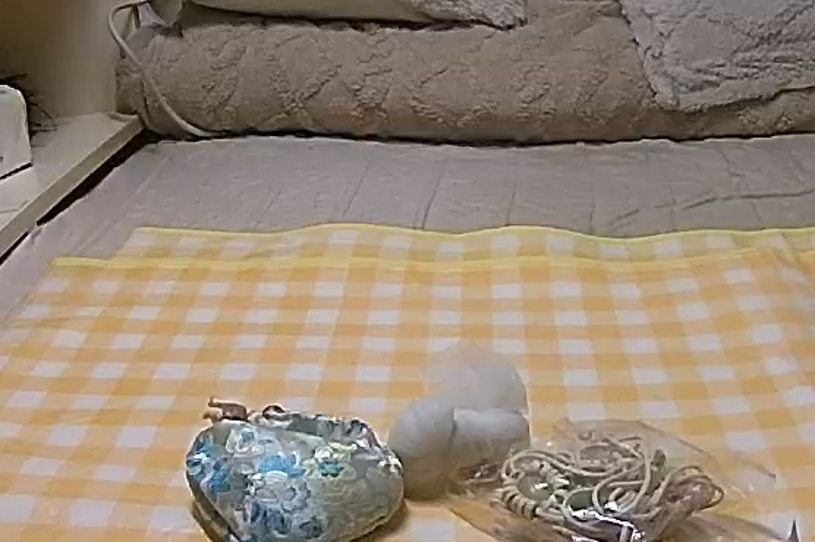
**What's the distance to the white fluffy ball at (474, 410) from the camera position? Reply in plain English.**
Roughly 51.3 centimeters.

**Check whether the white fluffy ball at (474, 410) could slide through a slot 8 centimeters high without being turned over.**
Yes.

